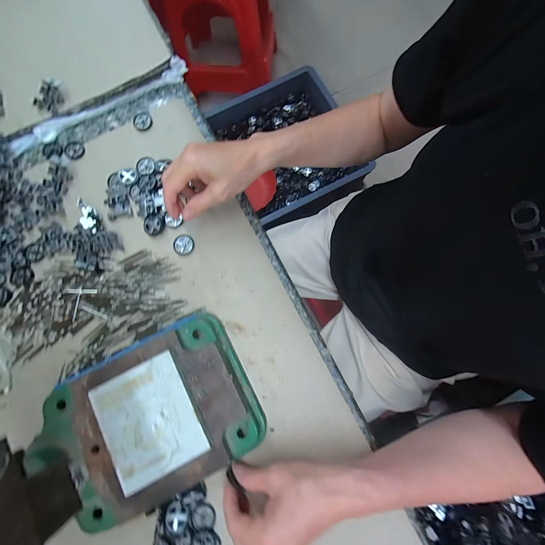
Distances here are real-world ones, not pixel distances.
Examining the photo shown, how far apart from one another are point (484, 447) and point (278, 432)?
211mm

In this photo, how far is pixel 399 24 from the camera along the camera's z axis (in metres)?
1.40

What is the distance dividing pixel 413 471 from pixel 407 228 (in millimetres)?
262

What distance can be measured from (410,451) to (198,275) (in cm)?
30.9

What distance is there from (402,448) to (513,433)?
4.34 inches

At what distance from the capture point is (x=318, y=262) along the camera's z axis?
52.1 cm

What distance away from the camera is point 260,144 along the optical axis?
28.9 cm

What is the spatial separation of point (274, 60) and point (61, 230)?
135.0 cm

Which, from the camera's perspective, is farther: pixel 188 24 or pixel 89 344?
pixel 188 24

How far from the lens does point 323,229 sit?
20.08 inches

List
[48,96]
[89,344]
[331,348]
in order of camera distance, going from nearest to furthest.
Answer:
[89,344], [48,96], [331,348]

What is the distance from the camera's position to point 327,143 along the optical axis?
12.37 inches

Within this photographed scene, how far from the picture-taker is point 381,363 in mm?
449

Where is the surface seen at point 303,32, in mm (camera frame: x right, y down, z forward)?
(152, -1193, 1290)

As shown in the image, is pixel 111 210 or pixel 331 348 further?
pixel 331 348

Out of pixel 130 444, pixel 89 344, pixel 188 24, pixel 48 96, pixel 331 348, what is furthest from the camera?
pixel 188 24

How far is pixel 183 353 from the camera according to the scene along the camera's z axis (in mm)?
288

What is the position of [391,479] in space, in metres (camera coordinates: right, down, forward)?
(0.113, 0.196, 0.246)

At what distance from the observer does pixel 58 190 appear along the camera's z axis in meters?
0.36

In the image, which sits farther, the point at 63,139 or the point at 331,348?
the point at 331,348

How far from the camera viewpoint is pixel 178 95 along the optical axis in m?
0.40

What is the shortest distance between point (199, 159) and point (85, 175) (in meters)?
0.23

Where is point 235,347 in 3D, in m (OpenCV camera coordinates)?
(-0.047, 0.095, 0.329)
